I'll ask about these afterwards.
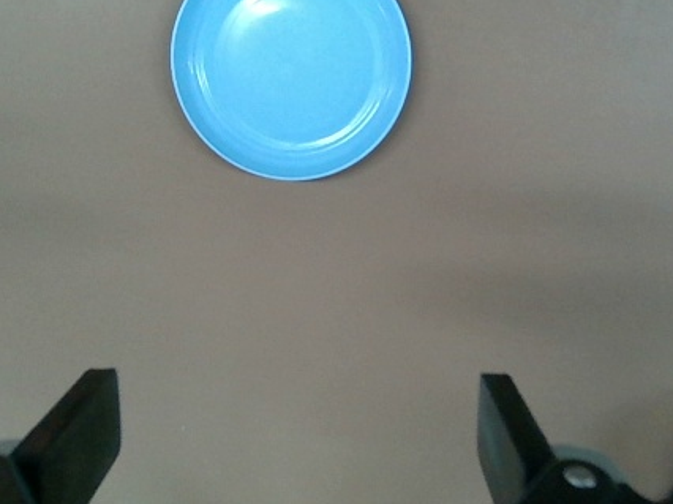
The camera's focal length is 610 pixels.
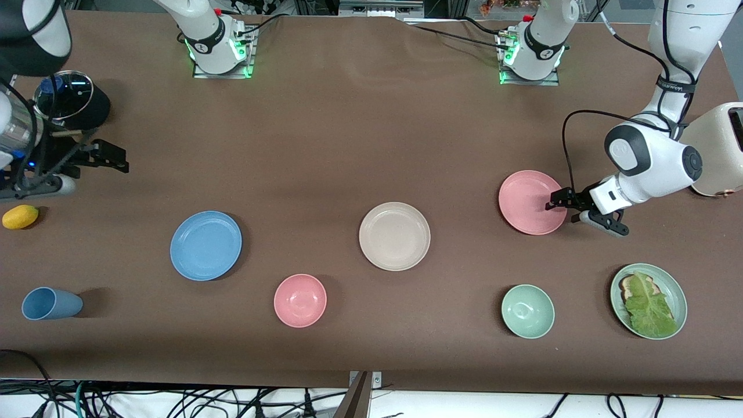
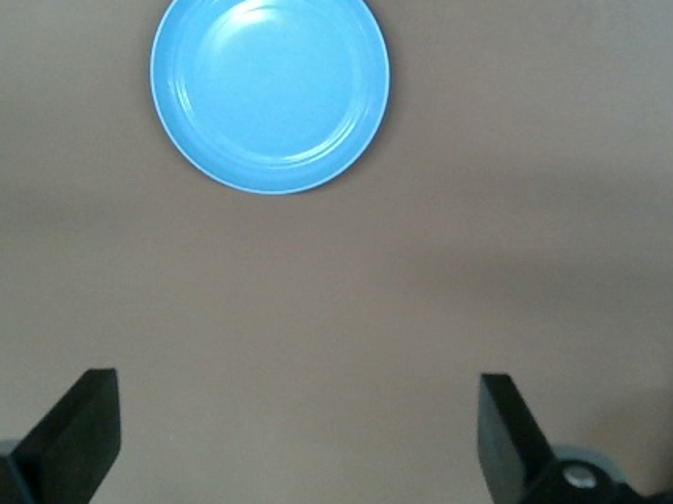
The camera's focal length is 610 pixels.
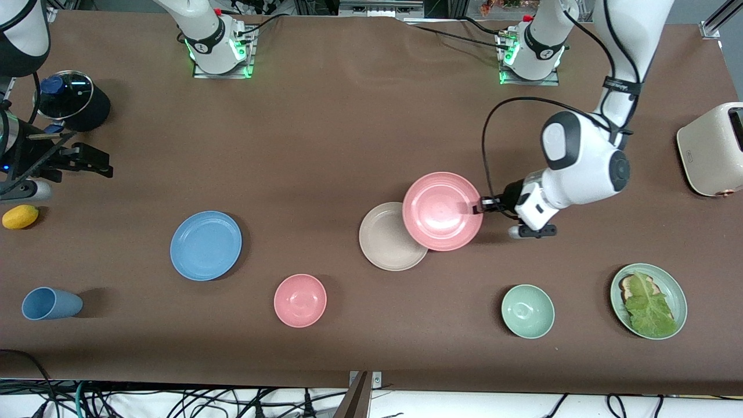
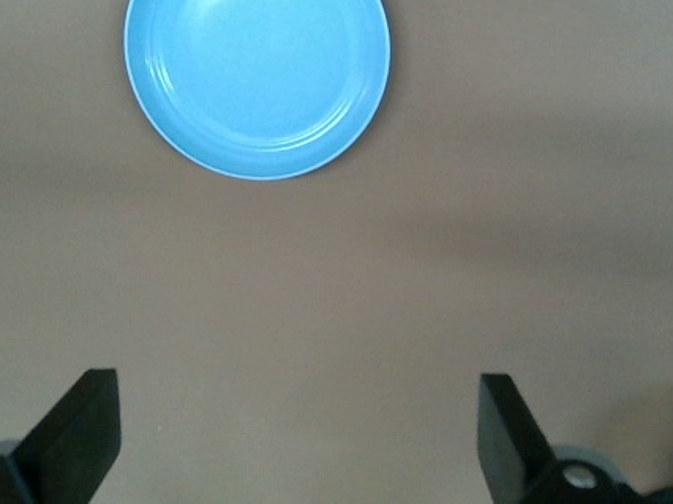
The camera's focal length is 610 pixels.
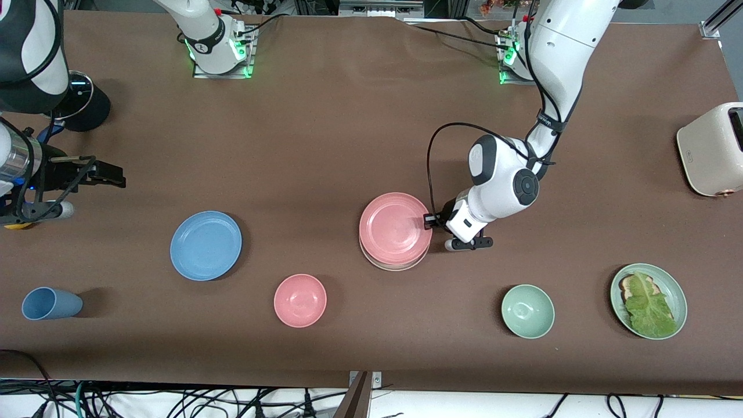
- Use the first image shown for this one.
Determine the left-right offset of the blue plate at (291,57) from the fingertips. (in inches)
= left by 1.2
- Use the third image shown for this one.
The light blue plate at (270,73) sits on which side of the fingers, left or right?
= left
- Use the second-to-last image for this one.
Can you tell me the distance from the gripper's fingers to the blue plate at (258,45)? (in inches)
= 13.6
